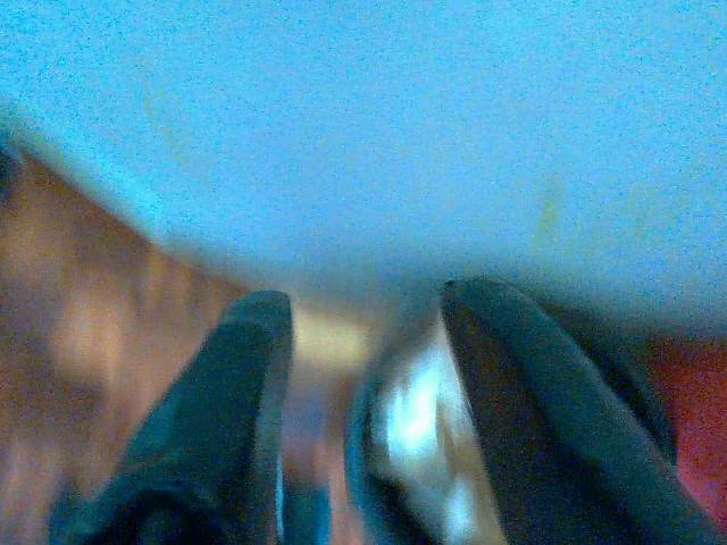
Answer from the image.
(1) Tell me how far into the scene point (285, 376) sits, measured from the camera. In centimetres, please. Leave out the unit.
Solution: 7.8
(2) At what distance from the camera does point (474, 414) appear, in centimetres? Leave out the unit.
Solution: 8.0
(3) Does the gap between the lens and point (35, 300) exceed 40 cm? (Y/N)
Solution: Y
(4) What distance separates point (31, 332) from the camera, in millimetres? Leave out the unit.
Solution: 868
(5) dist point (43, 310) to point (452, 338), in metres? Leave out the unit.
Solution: 0.995
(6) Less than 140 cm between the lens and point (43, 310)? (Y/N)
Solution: Y
